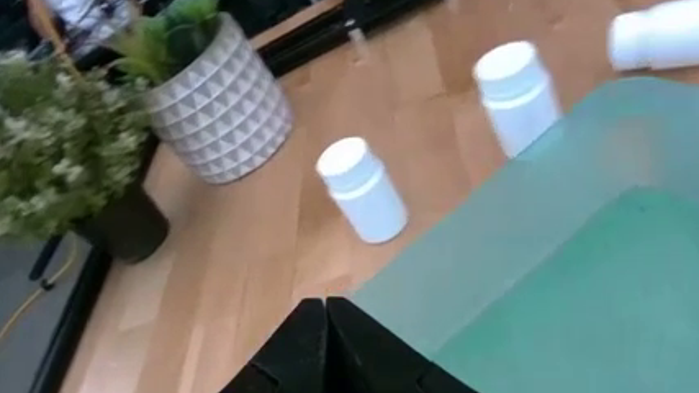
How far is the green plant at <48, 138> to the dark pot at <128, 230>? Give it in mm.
131 mm

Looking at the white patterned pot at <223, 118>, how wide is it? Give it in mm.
121 mm

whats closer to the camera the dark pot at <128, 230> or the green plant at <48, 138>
the green plant

